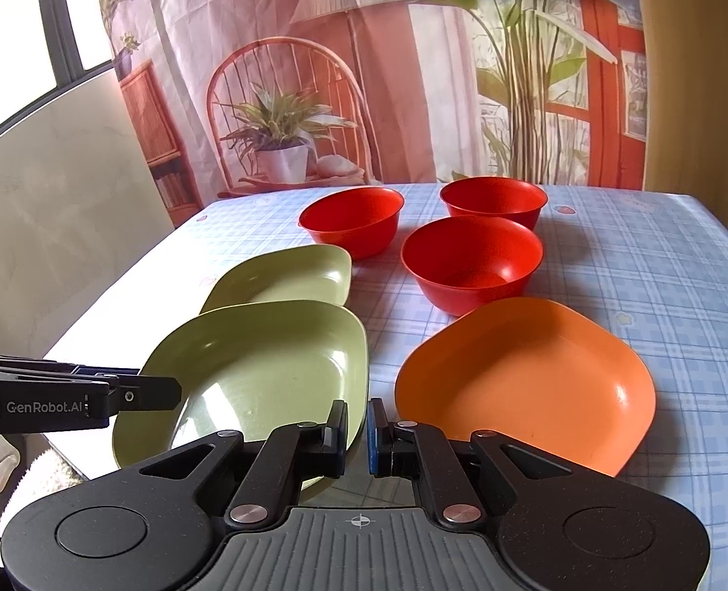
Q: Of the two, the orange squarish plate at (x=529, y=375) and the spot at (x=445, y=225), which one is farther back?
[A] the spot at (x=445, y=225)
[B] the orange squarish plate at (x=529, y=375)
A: [A]
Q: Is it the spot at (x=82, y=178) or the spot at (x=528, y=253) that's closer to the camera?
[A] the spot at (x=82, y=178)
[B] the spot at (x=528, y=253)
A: [B]
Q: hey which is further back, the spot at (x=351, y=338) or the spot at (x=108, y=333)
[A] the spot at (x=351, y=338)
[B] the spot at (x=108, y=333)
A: [B]
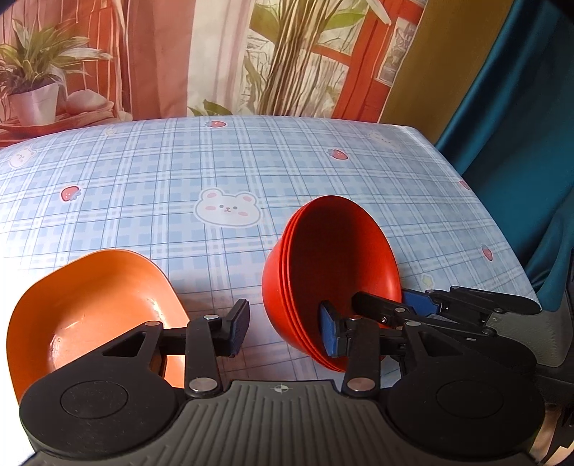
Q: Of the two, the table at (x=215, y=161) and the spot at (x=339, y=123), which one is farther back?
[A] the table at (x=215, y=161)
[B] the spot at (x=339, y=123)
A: [B]
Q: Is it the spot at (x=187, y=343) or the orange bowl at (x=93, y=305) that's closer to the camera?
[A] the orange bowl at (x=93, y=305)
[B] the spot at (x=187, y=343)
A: [B]
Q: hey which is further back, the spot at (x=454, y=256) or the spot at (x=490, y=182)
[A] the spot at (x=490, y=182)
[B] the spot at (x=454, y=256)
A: [A]
